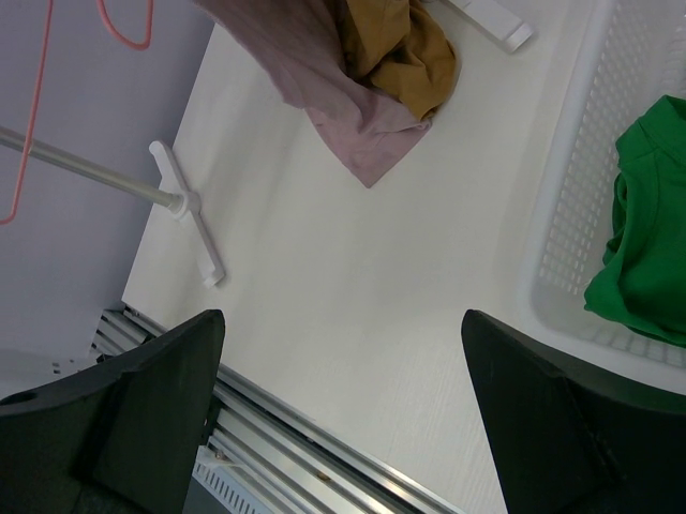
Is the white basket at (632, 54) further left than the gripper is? Nope.
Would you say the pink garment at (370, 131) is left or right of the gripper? Right.
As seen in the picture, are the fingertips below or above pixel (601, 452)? Above.
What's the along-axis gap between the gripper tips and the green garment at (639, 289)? 3.7 in.
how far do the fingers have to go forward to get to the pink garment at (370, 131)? 14.9 in.
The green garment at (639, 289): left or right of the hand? Right.
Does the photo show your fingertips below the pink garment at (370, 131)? Yep.
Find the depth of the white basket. 13.7 in.
